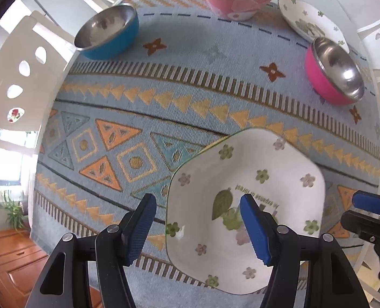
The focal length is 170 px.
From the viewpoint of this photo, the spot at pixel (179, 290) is 0.186 m away.
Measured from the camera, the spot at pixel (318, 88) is 0.177 m away.
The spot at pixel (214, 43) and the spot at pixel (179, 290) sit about 0.393 m from each other.
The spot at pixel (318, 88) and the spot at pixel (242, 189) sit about 0.190 m from each other.
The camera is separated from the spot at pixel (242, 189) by 0.176 m.
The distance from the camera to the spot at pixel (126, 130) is 0.219 m.
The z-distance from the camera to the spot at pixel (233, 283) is 0.144 m.
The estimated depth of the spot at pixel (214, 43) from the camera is 0.227 m.
